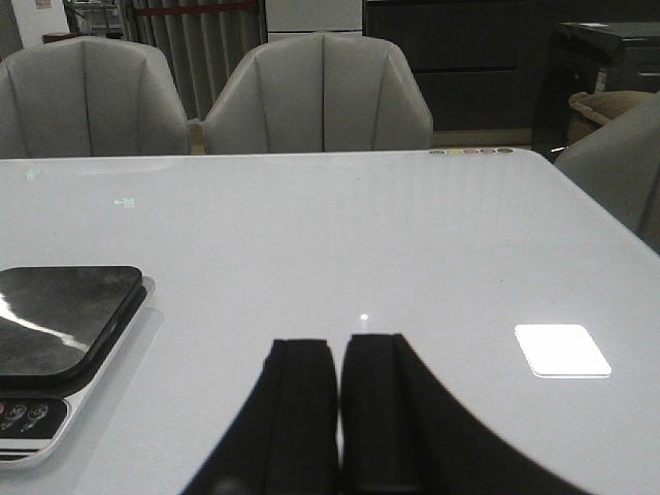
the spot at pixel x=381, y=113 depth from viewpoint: 107.8 centimetres
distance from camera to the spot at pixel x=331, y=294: 47.4 centimetres
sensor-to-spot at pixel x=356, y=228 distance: 60.1 centimetres
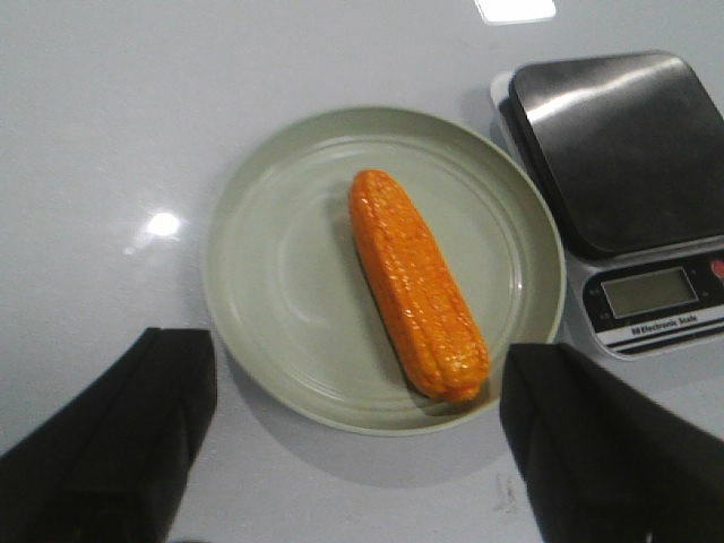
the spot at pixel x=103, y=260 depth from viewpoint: 30.5 centimetres
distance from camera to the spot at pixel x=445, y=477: 28.1 centimetres
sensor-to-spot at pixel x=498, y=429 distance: 29.4 centimetres
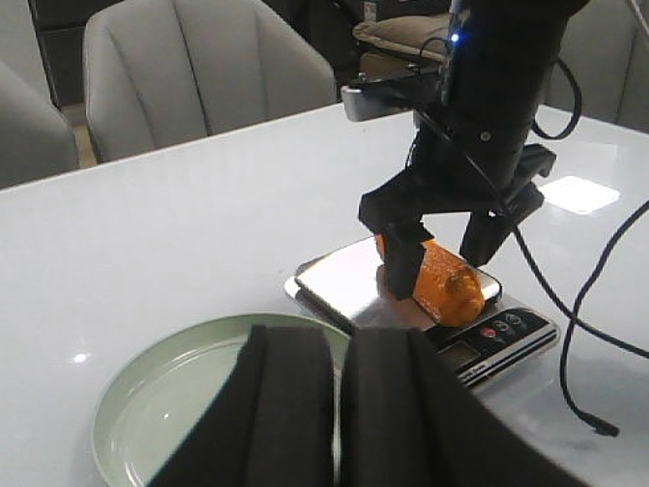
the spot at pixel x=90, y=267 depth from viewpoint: 66.7 centimetres
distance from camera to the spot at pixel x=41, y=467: 44.3 centimetres
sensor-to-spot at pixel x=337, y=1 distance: 221.3 centimetres
